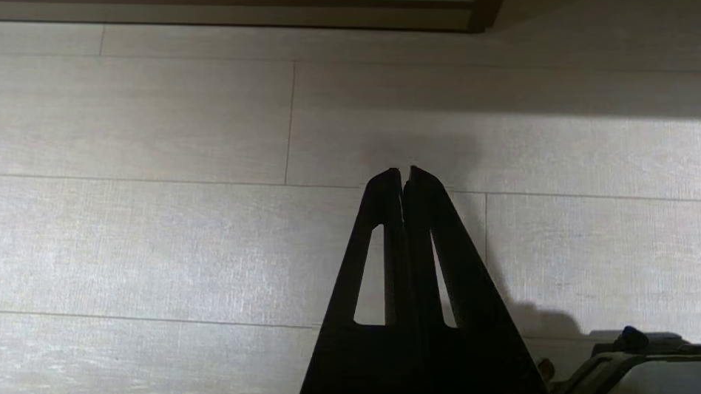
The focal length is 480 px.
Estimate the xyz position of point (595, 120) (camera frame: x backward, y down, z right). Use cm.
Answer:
(-69.9, -11.3, 35.9)

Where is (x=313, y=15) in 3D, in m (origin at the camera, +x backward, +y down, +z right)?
(-0.720, -0.269, -0.055)

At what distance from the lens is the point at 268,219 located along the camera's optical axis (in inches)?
27.43

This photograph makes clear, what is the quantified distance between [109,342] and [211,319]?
0.147 meters

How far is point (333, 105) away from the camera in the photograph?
72.7cm

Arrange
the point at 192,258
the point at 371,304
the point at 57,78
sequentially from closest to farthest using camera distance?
the point at 371,304, the point at 192,258, the point at 57,78

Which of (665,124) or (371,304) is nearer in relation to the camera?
(371,304)

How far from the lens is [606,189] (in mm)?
678

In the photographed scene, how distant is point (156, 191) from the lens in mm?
715

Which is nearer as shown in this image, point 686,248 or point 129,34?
point 686,248

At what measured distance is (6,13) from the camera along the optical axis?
0.756m

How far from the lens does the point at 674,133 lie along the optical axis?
688 millimetres

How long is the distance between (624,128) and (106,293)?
0.783 m

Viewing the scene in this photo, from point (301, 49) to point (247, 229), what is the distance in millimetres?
288

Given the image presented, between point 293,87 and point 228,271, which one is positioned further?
point 293,87

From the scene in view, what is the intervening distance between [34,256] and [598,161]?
0.830 metres

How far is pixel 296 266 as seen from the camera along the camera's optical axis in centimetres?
68.1

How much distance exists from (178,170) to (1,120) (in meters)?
0.297

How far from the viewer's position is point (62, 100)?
0.753 meters

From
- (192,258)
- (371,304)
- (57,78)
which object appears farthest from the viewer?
(57,78)

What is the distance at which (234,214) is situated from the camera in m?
0.701

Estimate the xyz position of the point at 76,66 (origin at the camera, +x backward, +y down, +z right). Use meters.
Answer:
(-0.763, -0.204, -0.428)

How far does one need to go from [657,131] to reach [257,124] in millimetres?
585
